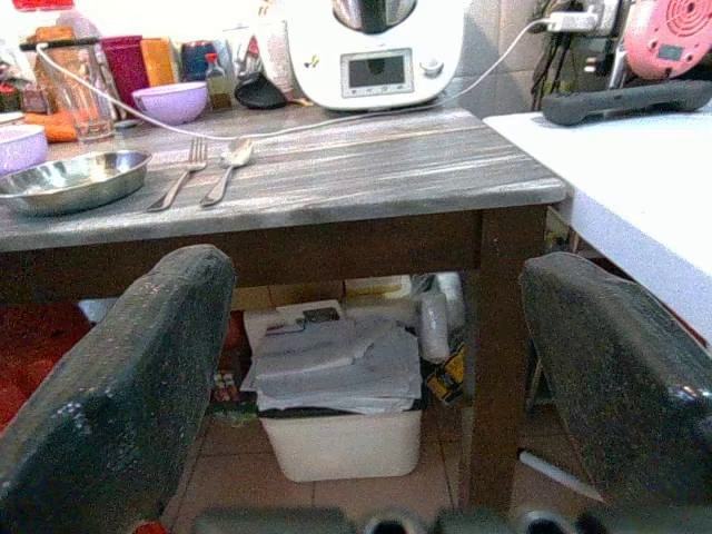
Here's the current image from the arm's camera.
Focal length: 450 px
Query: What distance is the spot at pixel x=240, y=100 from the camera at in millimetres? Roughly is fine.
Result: 911
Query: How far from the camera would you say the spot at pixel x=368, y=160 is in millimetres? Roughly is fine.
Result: 506
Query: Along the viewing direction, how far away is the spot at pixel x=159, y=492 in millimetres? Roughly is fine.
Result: 70
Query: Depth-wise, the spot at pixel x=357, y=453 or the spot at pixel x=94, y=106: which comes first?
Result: spot at pixel x=94, y=106
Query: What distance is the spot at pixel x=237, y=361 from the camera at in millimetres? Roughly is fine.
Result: 1076
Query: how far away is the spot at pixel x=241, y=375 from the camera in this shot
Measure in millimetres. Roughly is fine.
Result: 1090
